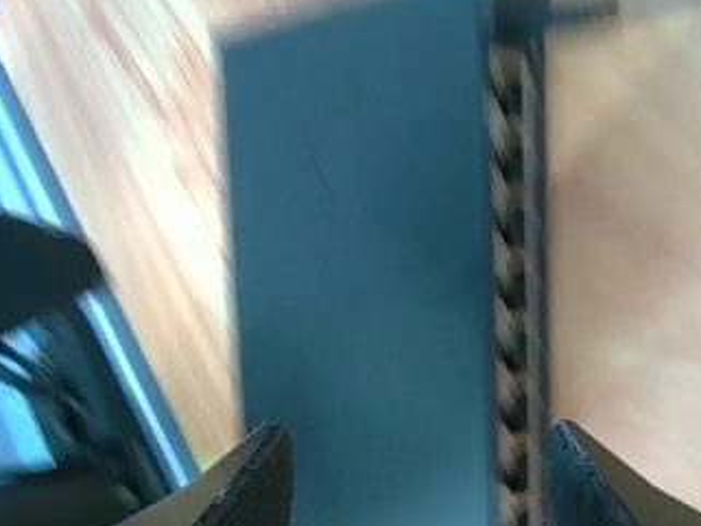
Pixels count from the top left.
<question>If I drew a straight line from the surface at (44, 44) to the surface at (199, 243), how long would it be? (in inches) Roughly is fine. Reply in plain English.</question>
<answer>Somewhere around 6 inches.</answer>
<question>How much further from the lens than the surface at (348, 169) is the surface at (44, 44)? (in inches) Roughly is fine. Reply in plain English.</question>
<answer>The gap is 7 inches.</answer>
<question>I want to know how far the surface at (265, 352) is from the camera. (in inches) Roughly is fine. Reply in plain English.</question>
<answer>Looks like 10 inches.</answer>
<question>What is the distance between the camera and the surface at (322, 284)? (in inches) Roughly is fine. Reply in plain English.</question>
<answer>Estimated at 9 inches.</answer>
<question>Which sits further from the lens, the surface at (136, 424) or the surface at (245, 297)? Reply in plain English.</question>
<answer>The surface at (136, 424), it's more distant.</answer>
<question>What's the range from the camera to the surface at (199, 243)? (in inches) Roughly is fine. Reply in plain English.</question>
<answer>12 inches, roughly.</answer>
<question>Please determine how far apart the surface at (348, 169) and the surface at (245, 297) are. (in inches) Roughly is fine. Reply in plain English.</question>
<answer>Looks like 2 inches.</answer>
